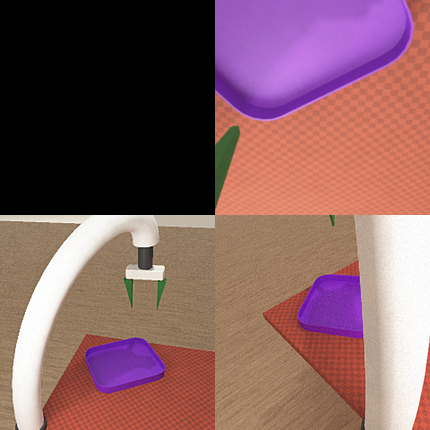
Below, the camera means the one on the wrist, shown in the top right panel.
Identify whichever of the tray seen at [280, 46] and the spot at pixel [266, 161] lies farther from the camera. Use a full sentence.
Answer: Of the tray seen at [280, 46] and the spot at pixel [266, 161], the more distant from the viewpoint is the spot at pixel [266, 161].
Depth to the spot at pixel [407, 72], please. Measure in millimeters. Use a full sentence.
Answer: Looking through the camera, the spot at pixel [407, 72] is about 366 millimeters away.
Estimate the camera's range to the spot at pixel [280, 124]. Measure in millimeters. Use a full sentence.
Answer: In camera coordinates, the spot at pixel [280, 124] has a depth of 440 millimeters.
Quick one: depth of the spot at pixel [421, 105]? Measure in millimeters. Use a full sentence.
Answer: The camera is separated from the spot at pixel [421, 105] by 403 millimeters.
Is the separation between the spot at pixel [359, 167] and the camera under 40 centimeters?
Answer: nope
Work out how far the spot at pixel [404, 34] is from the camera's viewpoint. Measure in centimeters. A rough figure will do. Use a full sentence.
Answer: The estimated depth of the spot at pixel [404, 34] from the camera is 32 centimeters.
